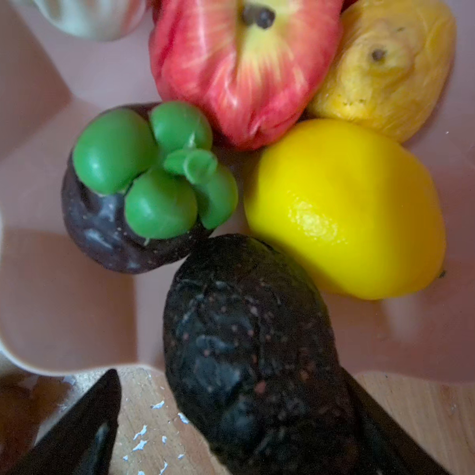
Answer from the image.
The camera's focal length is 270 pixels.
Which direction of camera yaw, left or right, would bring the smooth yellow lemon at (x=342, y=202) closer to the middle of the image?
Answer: right
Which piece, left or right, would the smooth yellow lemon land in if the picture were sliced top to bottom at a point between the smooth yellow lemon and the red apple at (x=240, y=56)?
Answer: right
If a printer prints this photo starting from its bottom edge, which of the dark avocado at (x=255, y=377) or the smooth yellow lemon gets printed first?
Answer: the dark avocado
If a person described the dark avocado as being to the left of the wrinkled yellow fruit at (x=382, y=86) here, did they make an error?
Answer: no
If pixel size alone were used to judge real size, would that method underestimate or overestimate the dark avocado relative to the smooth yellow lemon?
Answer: overestimate
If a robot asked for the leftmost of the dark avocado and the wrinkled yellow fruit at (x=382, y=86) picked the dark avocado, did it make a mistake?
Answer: no
